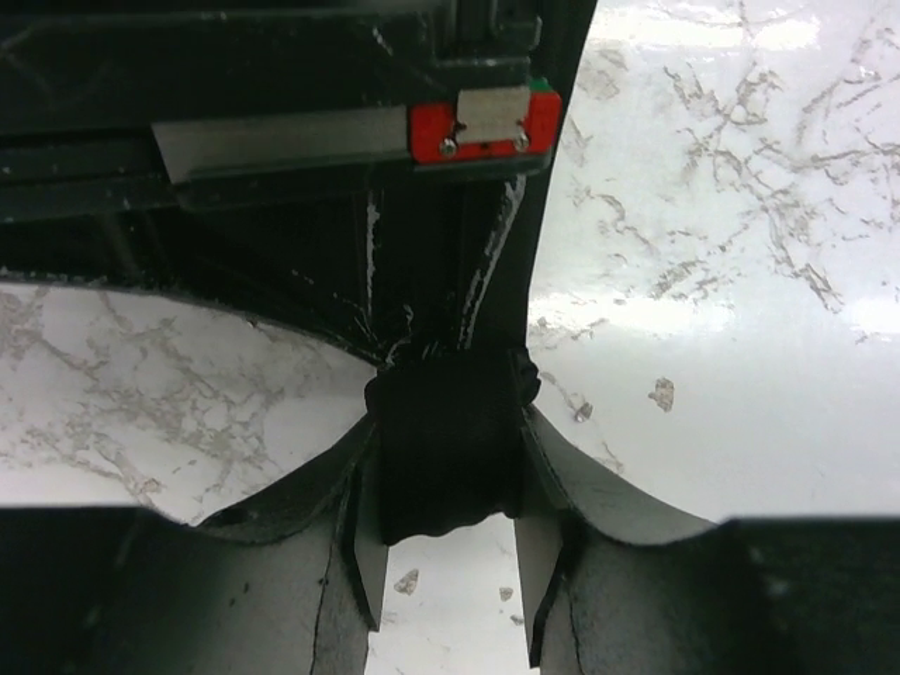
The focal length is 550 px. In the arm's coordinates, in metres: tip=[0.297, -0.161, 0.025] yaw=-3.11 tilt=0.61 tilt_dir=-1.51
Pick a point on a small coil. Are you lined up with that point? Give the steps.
Small coil: pixel (447, 436)
Where the gripper would land if lowered vertically: (452, 408)
Offset right in the image ≈ 0.000 m
Offset up in the image ≈ 0.003 m
Image right, in the arm's axes = (cos(yaw), sin(yaw)) = (cos(-3.11), sin(-3.11)) = (-1.000, -0.032)
Image up, in the arm's axes = (-sin(yaw), cos(yaw)) = (0.032, -1.000)
Move = offset right · image right + offset up · image up = 0.000 · (-1.000, -0.032) + 0.003 · (0.032, -1.000) = (0.000, -0.003) m
Target = tip + move = (0.297, -0.161) + (0.000, -0.003) = (0.297, -0.164) m
Length of the move = √(0.000² + (-0.003)²) = 0.003 m
Lined up (within 0.02 m)? 0.003 < 0.02, so yes
